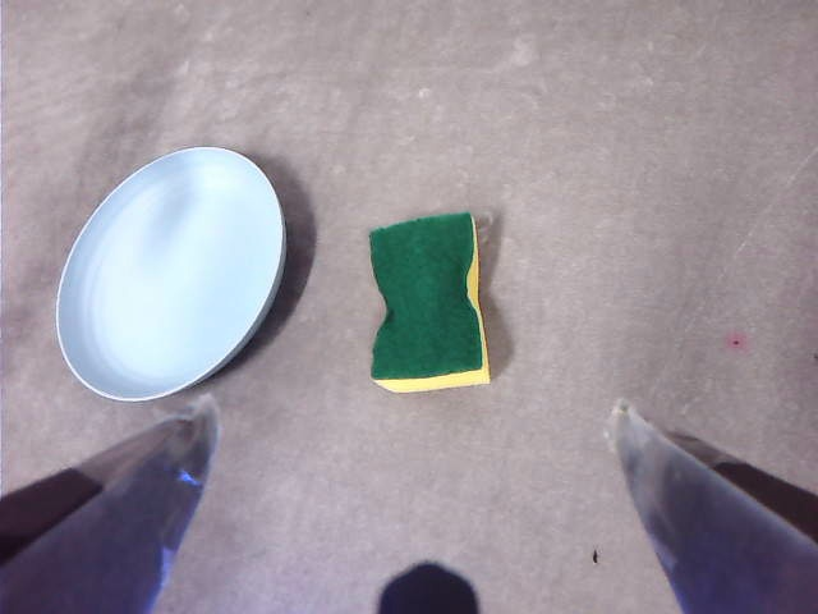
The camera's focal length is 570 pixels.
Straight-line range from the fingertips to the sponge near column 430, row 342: 0.20 m.
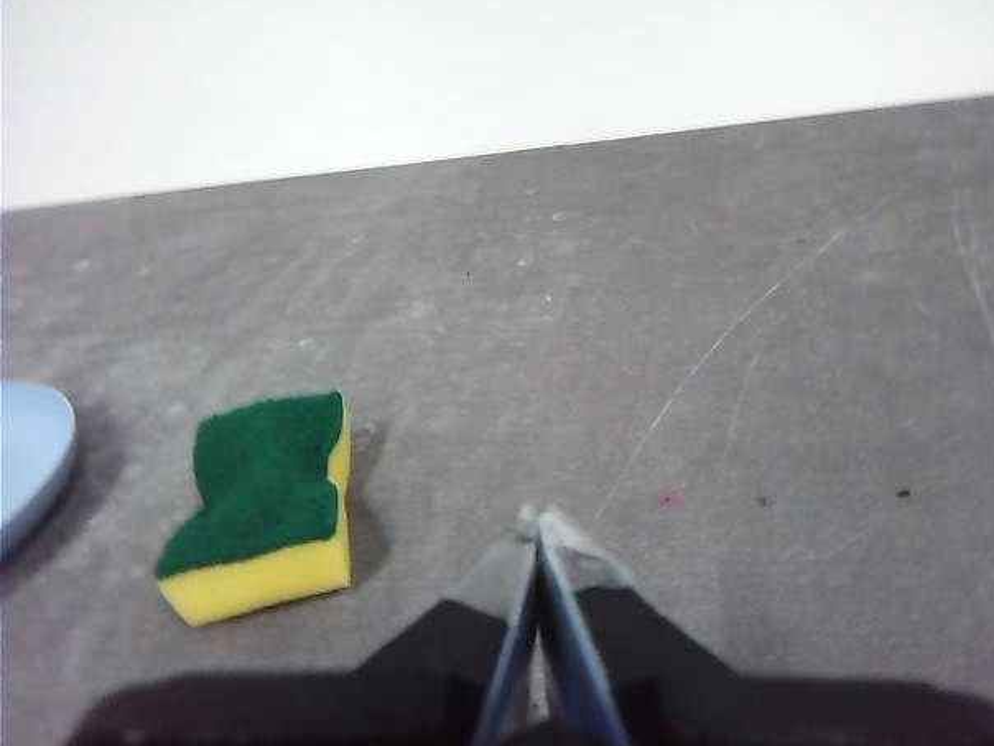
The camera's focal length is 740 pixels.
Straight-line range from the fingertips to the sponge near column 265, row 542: 0.18 m.
